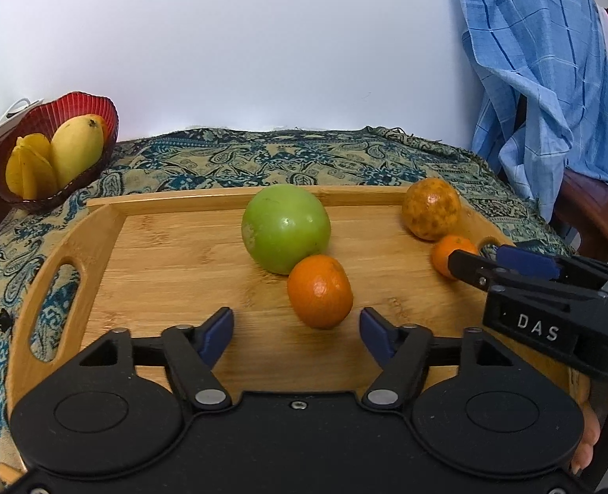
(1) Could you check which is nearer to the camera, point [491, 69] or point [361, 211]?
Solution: Point [361, 211]
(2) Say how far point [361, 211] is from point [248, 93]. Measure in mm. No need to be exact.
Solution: Approx. 382 mm
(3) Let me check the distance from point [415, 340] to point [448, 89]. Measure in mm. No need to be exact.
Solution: Approx. 681 mm
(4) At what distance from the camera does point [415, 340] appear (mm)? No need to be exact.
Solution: Approx. 90 mm
